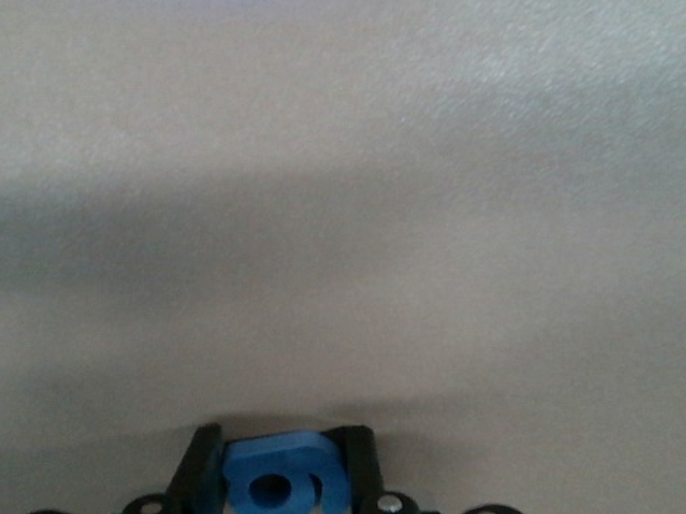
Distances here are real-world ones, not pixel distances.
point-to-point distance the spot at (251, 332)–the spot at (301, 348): 1.4 cm
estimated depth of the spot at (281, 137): 14.2 cm
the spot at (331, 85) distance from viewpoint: 14.0 cm
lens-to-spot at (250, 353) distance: 15.3 cm
